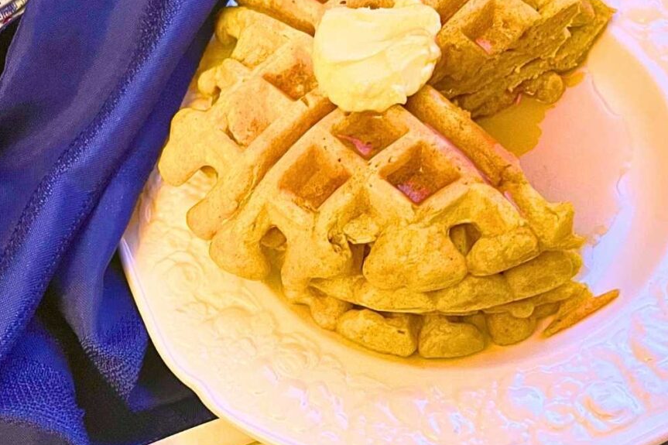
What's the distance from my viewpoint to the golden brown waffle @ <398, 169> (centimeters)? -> Approximately 47.7 centimetres.
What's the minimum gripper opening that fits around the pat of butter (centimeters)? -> Roughly 5.1 centimetres.
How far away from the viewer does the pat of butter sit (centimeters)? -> The camera is 47.1 centimetres from the pat of butter.
